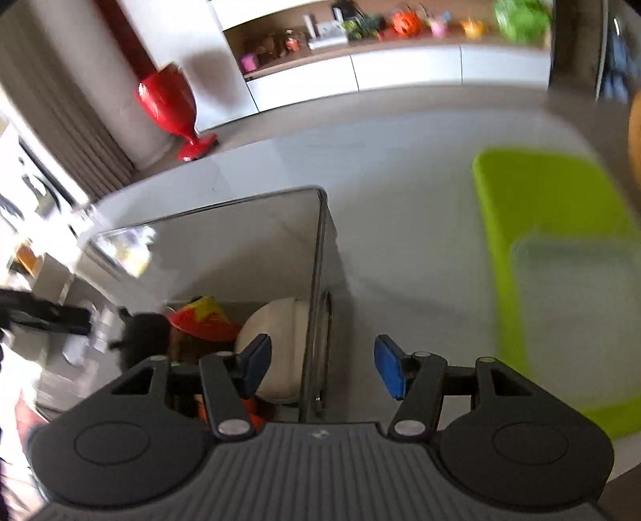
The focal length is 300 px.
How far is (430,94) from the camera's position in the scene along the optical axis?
4.182ft

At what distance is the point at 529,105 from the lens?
1084mm

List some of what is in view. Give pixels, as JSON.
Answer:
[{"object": "lime-green tray", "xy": [541, 192]}, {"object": "black plush", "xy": [140, 337]}]

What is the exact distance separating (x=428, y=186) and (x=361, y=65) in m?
1.237

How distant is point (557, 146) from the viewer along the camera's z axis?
412mm

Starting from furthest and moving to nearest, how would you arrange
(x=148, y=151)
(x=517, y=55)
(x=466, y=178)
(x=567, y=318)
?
(x=148, y=151) > (x=517, y=55) > (x=466, y=178) > (x=567, y=318)

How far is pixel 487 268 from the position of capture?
0.336 m

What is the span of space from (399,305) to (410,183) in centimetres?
20.9

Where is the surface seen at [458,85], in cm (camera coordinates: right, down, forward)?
(73.5, -103.6, 125.9)

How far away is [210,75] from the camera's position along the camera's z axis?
1272 mm

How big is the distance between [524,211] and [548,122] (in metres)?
0.339

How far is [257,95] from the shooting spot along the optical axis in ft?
4.622

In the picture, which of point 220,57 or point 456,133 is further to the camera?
point 220,57

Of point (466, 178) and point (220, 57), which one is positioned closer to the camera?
point (466, 178)

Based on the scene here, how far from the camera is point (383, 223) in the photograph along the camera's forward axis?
0.413 metres

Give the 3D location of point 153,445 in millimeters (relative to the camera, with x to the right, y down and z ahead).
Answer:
(-35, 35, 47)

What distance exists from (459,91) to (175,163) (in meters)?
1.672

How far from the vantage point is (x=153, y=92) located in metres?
1.023
